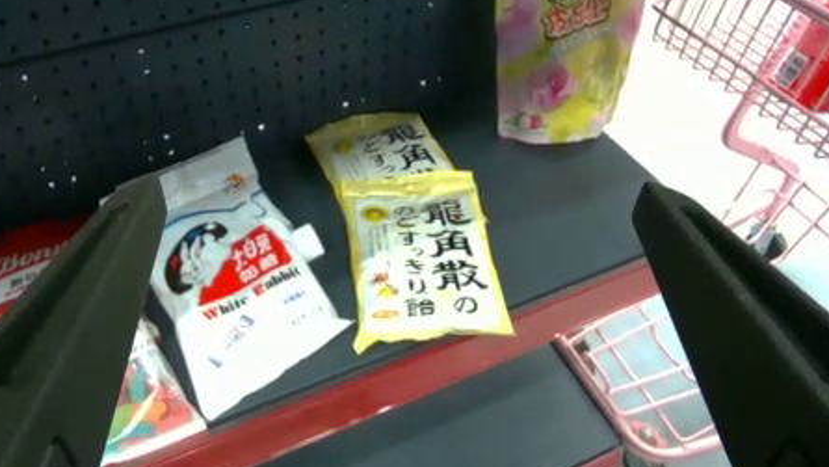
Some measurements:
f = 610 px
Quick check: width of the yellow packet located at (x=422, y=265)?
12.4 centimeters.
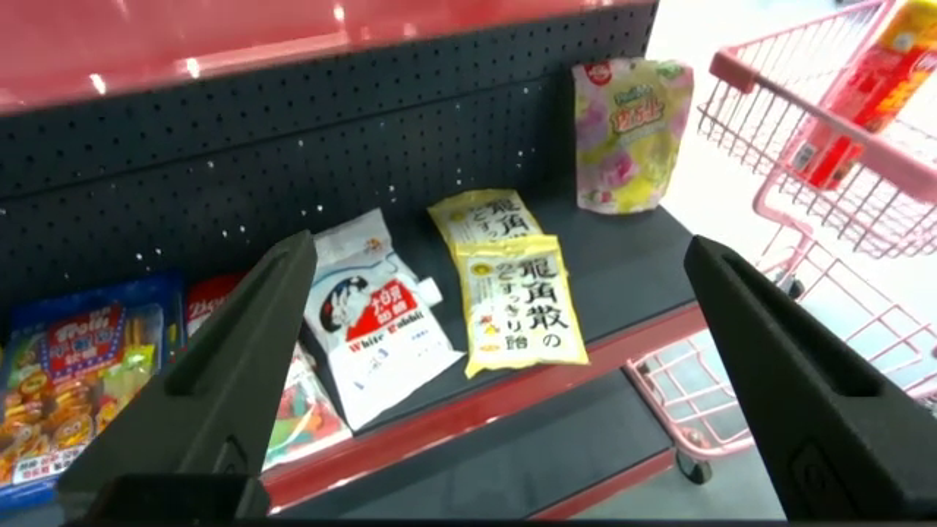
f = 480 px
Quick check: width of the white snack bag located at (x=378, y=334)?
12.1 centimeters.
